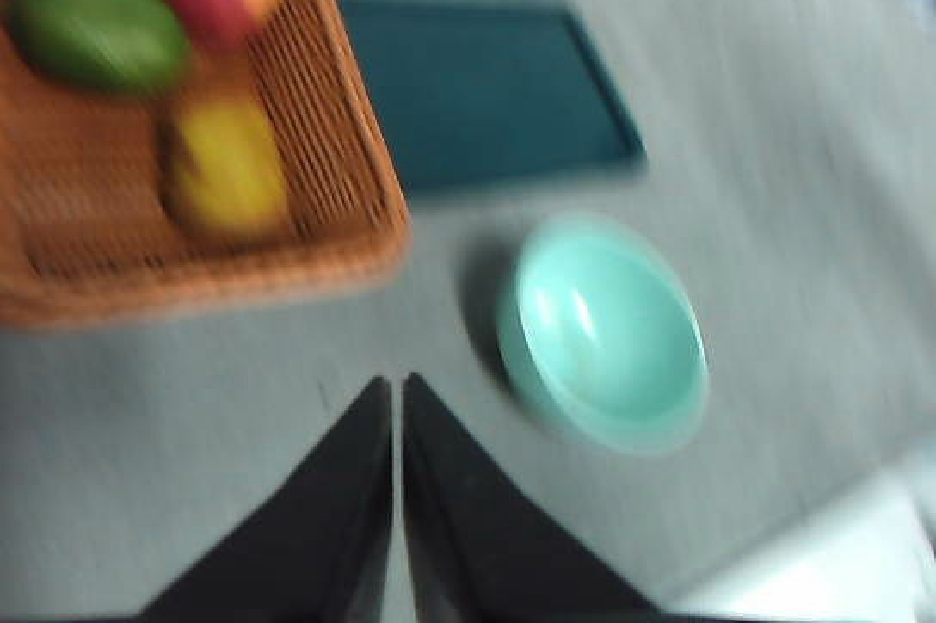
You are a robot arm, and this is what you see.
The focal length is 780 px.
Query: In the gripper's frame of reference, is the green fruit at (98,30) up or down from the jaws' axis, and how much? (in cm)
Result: 2.3 centimeters up
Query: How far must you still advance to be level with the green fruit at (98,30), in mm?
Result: 260 millimeters
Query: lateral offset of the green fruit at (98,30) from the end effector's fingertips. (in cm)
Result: 13.8 centimeters to the left
